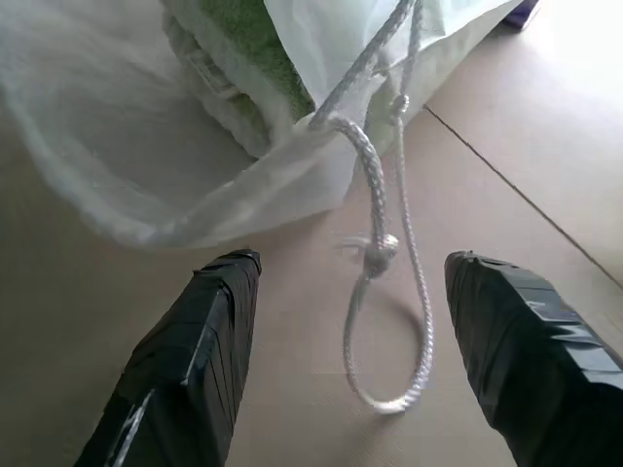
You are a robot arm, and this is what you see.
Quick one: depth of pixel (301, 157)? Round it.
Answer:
Around 10 cm
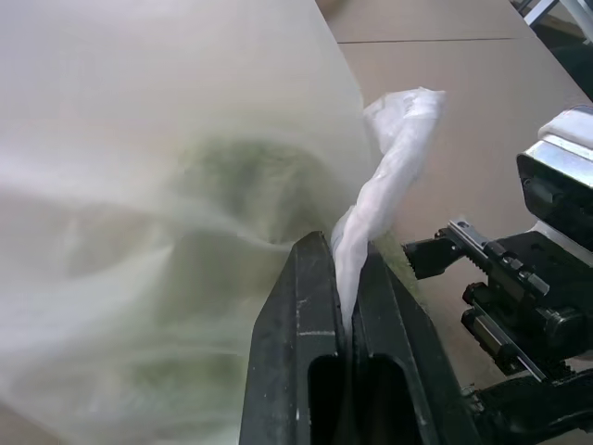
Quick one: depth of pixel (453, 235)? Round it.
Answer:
Around 16 cm
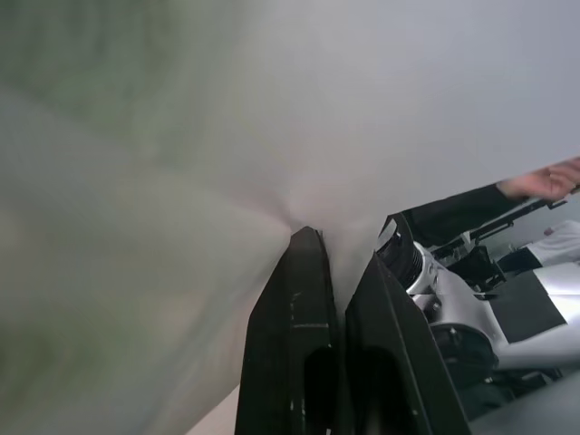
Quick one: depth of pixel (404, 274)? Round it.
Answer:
Around 24 cm
